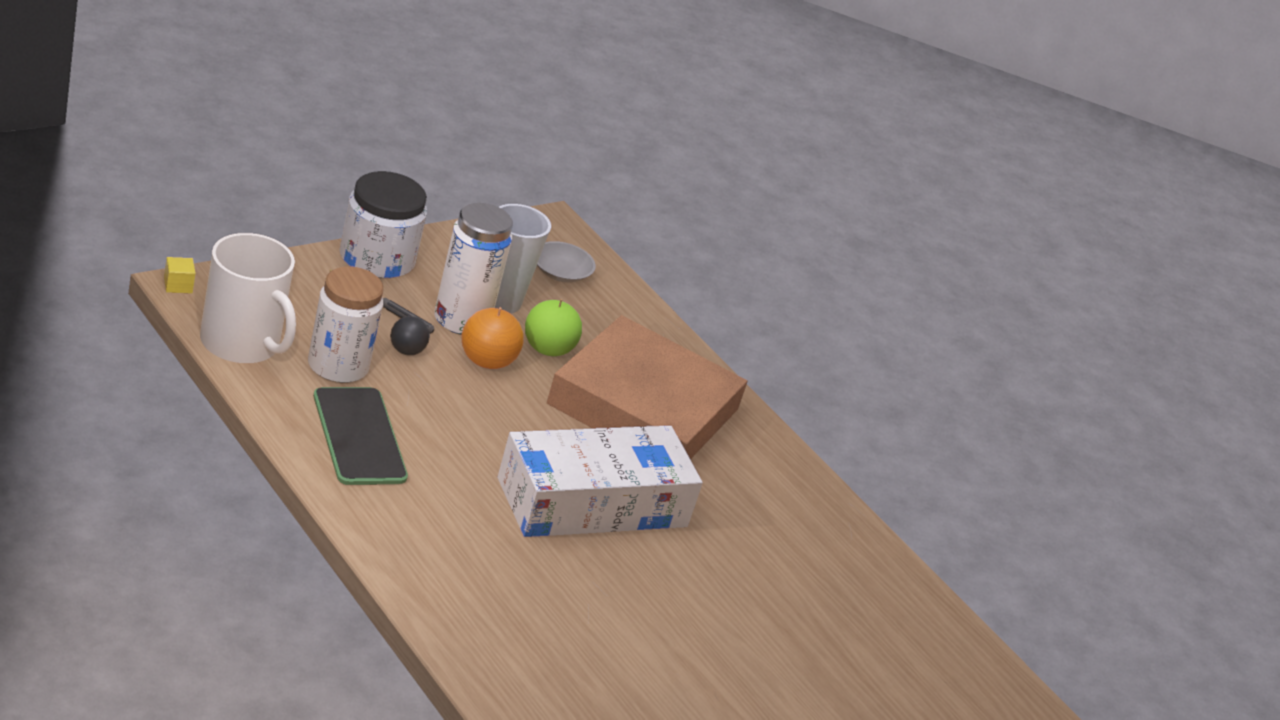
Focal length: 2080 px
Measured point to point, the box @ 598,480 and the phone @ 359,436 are 0.8 feet apart.
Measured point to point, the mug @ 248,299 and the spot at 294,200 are 5.3 feet apart.
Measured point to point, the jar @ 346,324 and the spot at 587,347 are 0.9 feet apart.
